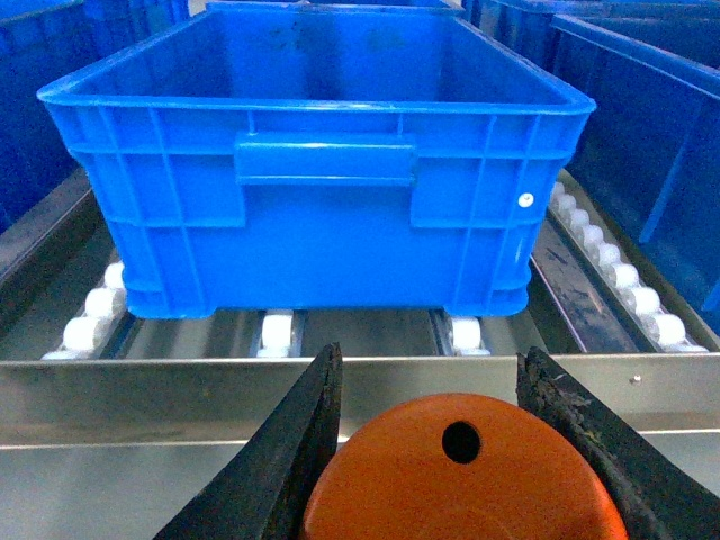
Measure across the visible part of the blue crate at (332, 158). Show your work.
Real size: about 29.3 cm
Endpoints: (79, 161), (569, 156)
Size in the image = sqrt((569 - 79)^2 + (161 - 156)^2) = 490 px
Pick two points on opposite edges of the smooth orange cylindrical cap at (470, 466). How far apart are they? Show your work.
Real size: about 3.8 cm
Endpoints: (327, 466), (588, 466)
Size in the image = 588 - 327 = 261 px
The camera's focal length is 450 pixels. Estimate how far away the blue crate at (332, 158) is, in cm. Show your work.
Distance from the camera = focal length * real size / size in the image = 450 * 29.3 / 490 = 26.9 cm
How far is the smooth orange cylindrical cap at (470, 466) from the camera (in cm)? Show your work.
Distance from the camera = focal length * real size / size in the image = 450 * 3.8 / 261 = 6.6 cm
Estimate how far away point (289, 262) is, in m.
0.309
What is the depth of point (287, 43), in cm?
60.1
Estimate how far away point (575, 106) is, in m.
0.261
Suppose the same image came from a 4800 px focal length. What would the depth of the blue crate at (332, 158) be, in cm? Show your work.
Distance from the camera = focal length * real size / size in the image = 4800 * 29.3 / 490 = 287.0 cm
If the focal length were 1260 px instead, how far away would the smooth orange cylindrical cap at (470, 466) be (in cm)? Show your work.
Distance from the camera = focal length * real size / size in the image = 1260 * 3.8 / 261 = 18.3 cm
